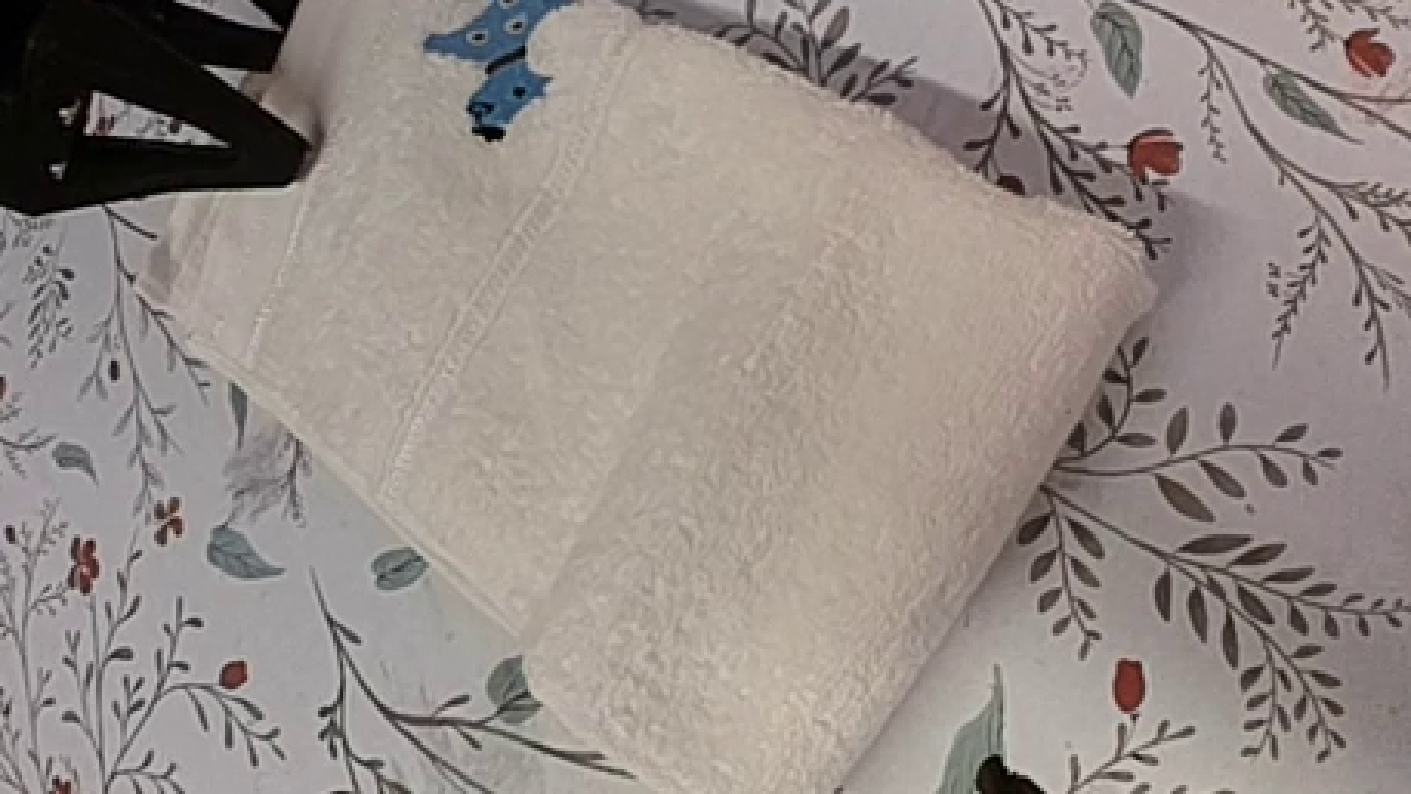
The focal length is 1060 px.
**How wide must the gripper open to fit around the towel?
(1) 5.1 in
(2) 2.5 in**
(1)

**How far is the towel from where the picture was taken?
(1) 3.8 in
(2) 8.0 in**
(2)

